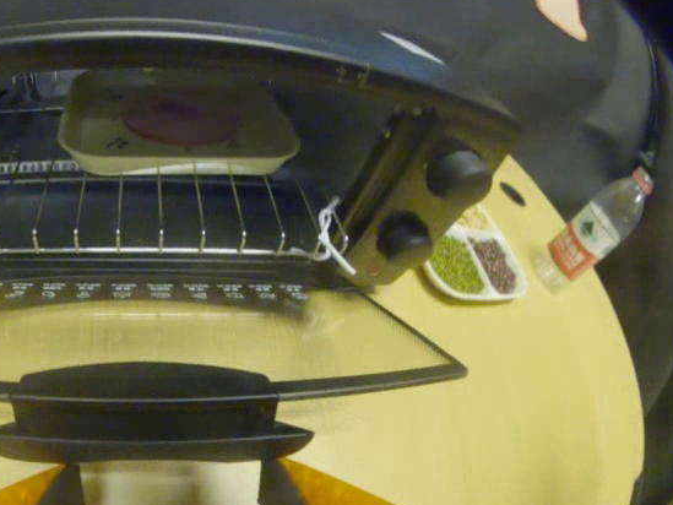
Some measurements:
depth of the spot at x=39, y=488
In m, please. ~0.081 m
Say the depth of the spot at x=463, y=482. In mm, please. ~244 mm
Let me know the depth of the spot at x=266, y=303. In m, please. ~0.264 m
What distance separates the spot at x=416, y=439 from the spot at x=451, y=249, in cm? ~20.2 cm
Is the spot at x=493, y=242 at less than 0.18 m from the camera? no
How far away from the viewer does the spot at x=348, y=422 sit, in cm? ~23.7 cm
